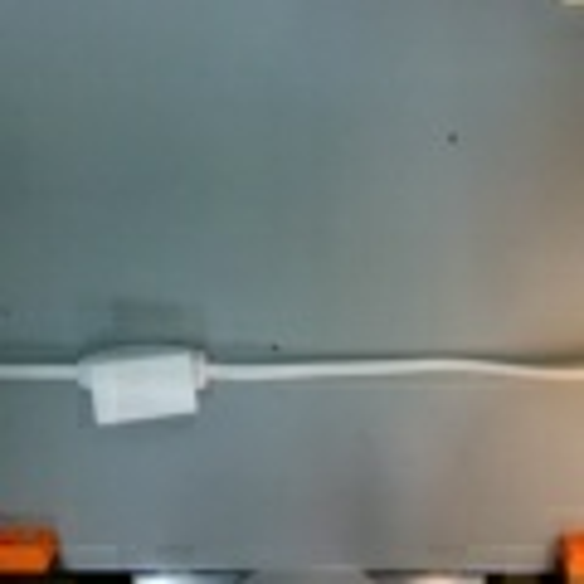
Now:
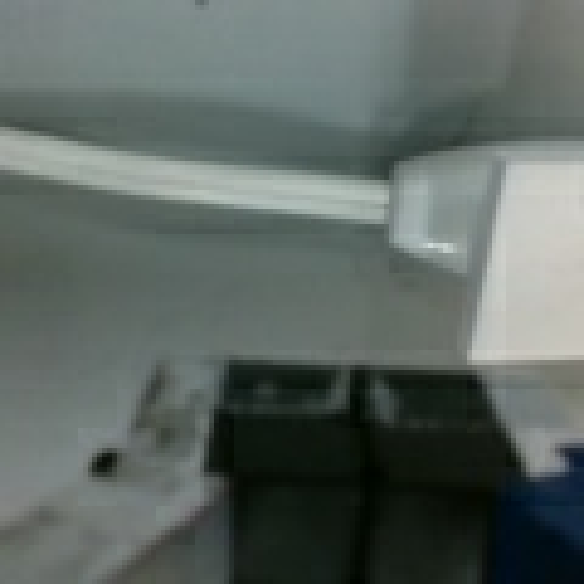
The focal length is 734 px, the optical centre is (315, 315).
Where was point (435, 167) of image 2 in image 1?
[84, 361]
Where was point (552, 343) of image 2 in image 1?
[122, 416]
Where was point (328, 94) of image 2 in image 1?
[52, 337]
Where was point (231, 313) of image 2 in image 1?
[34, 414]
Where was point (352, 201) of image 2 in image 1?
[61, 374]
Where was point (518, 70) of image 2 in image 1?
[114, 325]
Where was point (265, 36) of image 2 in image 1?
[26, 322]
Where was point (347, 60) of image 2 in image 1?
[56, 326]
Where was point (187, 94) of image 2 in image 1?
[3, 342]
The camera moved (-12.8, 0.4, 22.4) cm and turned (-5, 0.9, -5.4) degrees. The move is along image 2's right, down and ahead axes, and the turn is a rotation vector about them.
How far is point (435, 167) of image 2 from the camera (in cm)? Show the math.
Same point in image 1: (84, 361)
Lens distortion: small
With the camera's turn undone = (84, 361) rotated by (5, -0.9, 5.4) degrees = (71, 274)
Disparity in x = 71 - 435 = -364 px
Pixels from centre = 71 - 315 = -244 px
Depth = (focal length * move right - pixels from centre * move ahead) / disparity = (734 * (-12.8) - (-244) * 22.4) / (-364) = (-9395.2 - (-5465.6)) / (-364) = -3929.6 / (-364) = 10.8 cm
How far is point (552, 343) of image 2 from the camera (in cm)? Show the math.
Same point in image 1: (122, 416)
Lens distortion: small
With the camera's turn undone = (122, 416) rotated by (5, -0.9, 5.4) degrees = (105, 333)
Disparity in x = 105 - 552 = -447 px
Pixels from centre = 105 - 315 = -210 px
Depth = (focal length * move right - pixels from centre * move ahead) / disparity = (734 * (-12.8) - (-210) * 22.4) / (-447) = (-9395.2 - (-4704)) / (-447) = -4691.2 / (-447) = 10.5 cm
